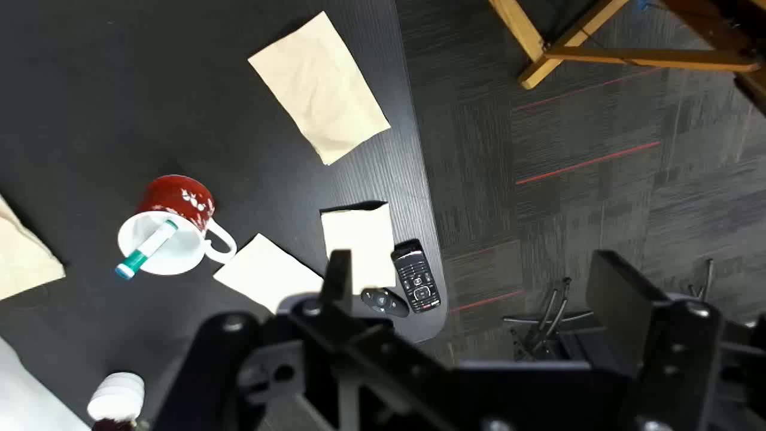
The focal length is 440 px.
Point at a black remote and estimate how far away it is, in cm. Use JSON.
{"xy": [418, 276], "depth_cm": 74.1}
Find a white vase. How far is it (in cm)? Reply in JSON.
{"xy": [117, 395], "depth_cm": 70.7}
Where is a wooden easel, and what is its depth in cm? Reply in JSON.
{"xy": [647, 57], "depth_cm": 116.8}
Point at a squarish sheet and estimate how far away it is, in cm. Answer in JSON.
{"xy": [362, 239], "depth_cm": 69.8}
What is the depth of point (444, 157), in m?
1.74
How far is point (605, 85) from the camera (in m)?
1.70
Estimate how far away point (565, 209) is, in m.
2.01
